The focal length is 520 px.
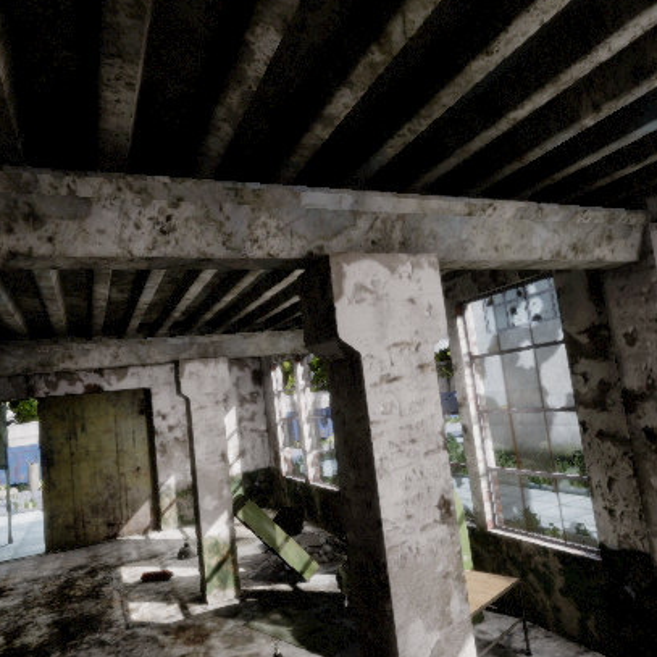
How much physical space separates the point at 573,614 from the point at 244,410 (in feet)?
35.5

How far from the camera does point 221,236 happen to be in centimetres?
305

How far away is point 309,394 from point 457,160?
10.0 metres

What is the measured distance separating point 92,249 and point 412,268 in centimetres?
196

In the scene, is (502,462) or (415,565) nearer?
(415,565)

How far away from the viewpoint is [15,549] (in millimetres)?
13973

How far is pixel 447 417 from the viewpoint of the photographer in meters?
42.6

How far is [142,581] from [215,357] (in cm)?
457

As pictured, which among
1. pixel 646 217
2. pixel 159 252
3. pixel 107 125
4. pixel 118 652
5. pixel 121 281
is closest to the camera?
pixel 107 125

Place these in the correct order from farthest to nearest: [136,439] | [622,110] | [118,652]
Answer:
1. [136,439]
2. [118,652]
3. [622,110]

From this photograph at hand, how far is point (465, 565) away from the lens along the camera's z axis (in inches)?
262

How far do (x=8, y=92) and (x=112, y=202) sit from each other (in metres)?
0.66

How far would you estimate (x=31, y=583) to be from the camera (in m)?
10.3

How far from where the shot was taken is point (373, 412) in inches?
125

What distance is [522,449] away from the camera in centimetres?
1960

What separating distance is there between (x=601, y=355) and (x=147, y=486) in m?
12.3

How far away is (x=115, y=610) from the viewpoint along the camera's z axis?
8313 mm

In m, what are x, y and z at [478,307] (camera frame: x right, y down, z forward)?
(6.19, -0.83, 21.41)

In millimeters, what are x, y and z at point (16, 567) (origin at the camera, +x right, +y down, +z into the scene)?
(-7179, 5521, 11706)

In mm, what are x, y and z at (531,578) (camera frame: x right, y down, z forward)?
(2501, 3085, 6331)

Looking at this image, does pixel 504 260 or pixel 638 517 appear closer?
pixel 504 260

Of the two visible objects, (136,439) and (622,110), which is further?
(136,439)

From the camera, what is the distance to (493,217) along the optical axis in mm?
3891
